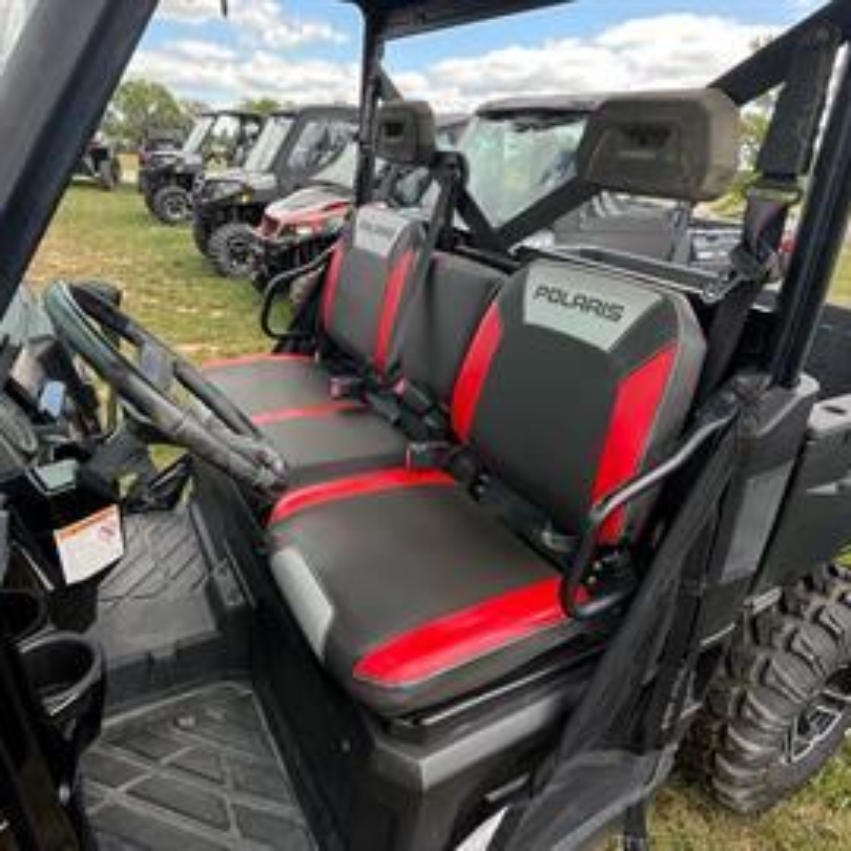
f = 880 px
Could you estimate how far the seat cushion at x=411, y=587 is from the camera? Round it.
Close to 5 ft.
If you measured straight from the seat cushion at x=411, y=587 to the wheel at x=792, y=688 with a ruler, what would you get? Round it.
Somewhere around 3 ft.
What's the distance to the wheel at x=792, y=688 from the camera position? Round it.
Maybe 6 ft.
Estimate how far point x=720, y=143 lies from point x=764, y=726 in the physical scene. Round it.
My estimate is 4 ft.
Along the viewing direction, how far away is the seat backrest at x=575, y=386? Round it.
It's about 5 ft away.
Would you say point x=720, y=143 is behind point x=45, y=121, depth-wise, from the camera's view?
Yes
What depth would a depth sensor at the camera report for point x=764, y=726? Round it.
About 6 ft from the camera.
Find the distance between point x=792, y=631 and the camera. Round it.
Around 6 ft.
